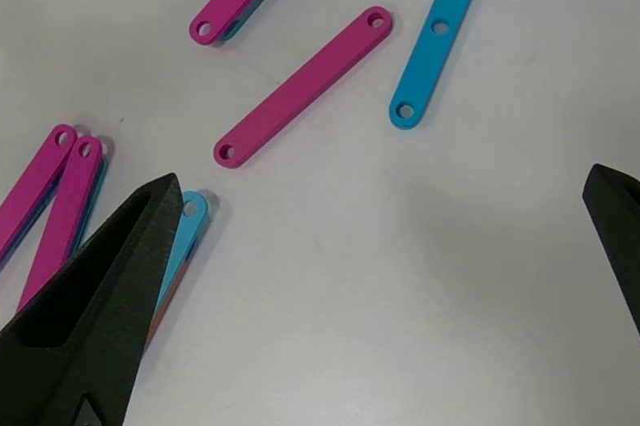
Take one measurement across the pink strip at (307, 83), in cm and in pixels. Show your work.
True span: about 12.8 cm
Opposite edges: (218, 163), (388, 12)
Span in pixels = sqrt((388 - 218)^2 + (163 - 12)^2) = 227 px
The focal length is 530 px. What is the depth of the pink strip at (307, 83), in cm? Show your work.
Depth = focal length * true span / span in pixels = 530 * 12.8 / 227 = 29.9 cm
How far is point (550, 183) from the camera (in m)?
0.263
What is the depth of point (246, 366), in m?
0.283
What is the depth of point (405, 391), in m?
0.261
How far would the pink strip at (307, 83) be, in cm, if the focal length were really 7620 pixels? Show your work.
Depth = focal length * true span / span in pixels = 7620 * 12.8 / 227 = 429.7 cm
